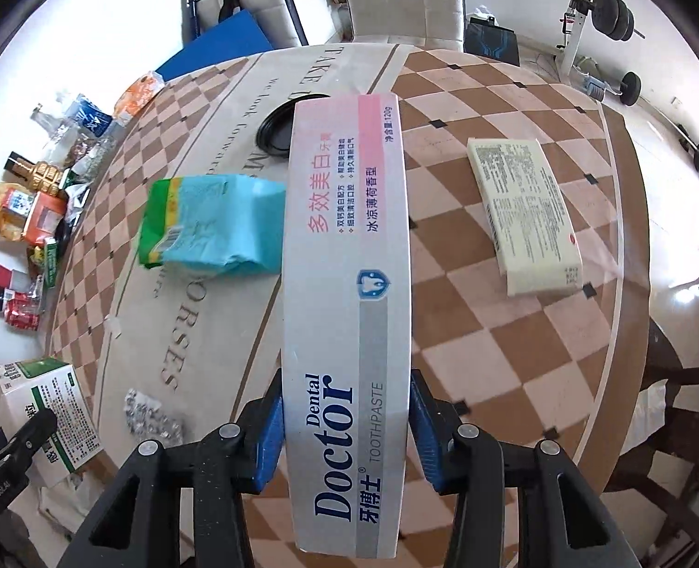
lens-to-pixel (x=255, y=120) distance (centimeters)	30.5
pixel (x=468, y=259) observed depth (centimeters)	20.3
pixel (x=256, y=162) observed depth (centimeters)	27.7
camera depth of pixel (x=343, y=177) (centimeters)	10.3
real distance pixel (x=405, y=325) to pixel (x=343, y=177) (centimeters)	5.9
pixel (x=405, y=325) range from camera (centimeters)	9.5
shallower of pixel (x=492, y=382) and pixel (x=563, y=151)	pixel (x=492, y=382)
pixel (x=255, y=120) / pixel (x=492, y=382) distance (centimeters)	37.4
